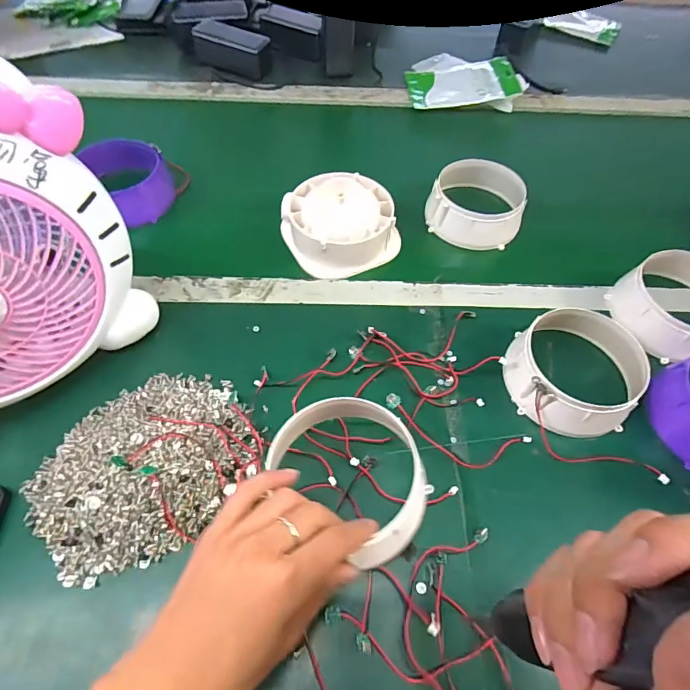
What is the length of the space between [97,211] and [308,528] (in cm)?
30.4

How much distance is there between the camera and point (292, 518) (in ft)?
0.900

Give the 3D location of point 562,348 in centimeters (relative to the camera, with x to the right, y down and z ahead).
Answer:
(24.2, 0.4, 49.7)

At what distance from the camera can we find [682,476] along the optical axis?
42.4 centimetres

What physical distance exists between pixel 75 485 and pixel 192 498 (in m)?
0.100

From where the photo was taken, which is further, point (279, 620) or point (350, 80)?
point (350, 80)

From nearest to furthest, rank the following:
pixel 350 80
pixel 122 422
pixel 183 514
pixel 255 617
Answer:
pixel 255 617, pixel 183 514, pixel 122 422, pixel 350 80

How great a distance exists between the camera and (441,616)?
0.342 m

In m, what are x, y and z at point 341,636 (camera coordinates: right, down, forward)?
(-0.003, 0.220, 0.337)

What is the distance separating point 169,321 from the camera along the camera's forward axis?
487 millimetres

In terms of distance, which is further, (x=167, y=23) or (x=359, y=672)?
(x=167, y=23)

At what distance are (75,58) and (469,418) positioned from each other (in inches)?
38.05

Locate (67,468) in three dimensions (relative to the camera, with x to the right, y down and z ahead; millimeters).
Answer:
(-242, 108, 388)

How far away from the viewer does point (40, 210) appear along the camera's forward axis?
33.4cm

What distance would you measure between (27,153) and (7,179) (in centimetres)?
2.3

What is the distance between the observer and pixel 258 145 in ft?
2.874

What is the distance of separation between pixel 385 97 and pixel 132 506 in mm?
703

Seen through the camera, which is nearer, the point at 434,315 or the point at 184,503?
the point at 184,503

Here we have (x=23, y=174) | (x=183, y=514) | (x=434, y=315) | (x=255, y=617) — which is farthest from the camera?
(x=434, y=315)

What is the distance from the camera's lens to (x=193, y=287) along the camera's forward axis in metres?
0.518

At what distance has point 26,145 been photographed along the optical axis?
1.034ft

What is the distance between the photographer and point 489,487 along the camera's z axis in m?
0.399

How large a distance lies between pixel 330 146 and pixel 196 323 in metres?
0.558
